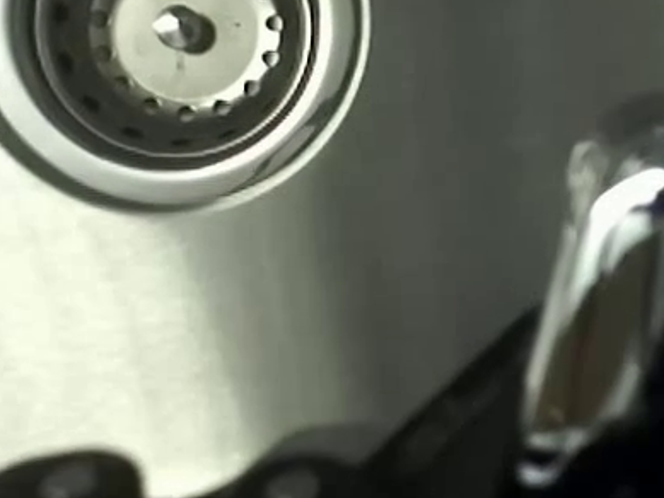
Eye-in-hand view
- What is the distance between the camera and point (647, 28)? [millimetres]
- 385mm or so.
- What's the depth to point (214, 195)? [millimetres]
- Looks like 412mm.
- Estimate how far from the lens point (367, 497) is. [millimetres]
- 114mm from the camera.
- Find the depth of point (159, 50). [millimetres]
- It's roughly 420mm from the lens.
